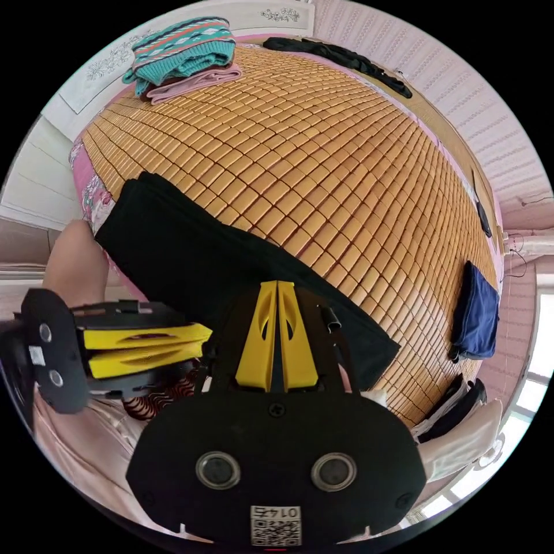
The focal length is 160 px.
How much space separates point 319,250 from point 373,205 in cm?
14.5

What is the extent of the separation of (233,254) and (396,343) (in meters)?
0.312

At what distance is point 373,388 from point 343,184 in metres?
0.378

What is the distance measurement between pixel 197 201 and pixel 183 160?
0.096 metres

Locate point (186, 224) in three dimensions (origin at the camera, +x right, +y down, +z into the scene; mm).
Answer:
(-129, -82, 196)

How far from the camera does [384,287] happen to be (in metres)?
0.236

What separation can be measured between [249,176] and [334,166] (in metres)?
0.152

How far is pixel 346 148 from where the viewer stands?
9.33 inches

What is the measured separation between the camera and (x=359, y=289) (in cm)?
23.1

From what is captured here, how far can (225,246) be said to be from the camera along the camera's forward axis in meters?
0.204

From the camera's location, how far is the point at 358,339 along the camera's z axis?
0.226 m

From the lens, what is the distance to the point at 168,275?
0.197m

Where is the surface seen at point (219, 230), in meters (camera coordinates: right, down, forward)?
(-0.078, -0.071, 0.201)

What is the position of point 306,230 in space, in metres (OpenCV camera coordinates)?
(0.040, -0.076, 0.224)

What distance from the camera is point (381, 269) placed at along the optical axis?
0.774 feet

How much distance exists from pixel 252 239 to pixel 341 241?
0.131 meters

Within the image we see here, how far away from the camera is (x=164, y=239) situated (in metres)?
0.193

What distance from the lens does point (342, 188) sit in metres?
0.233
